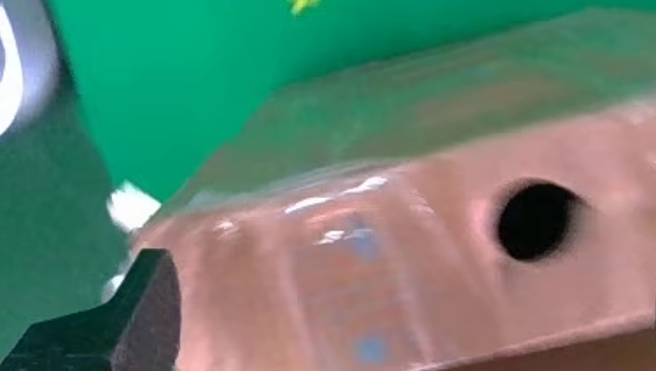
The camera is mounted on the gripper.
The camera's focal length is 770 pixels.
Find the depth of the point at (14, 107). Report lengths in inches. Approx. 17.0 in.
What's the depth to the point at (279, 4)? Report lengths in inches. Approx. 15.9 in.
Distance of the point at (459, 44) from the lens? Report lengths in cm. Approx. 38.1 cm.
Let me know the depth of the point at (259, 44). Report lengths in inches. Approx. 16.1 in.
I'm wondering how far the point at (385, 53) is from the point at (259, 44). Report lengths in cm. Approx. 6.7 cm.
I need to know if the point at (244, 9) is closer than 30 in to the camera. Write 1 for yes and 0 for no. 1
